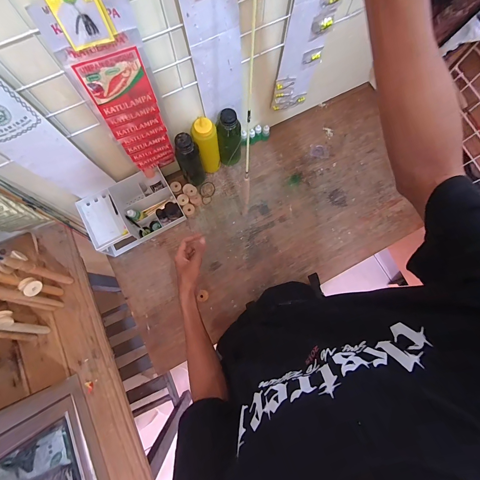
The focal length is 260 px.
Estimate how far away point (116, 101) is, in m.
0.533
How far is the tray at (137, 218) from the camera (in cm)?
71.9
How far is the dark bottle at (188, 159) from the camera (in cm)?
70.7
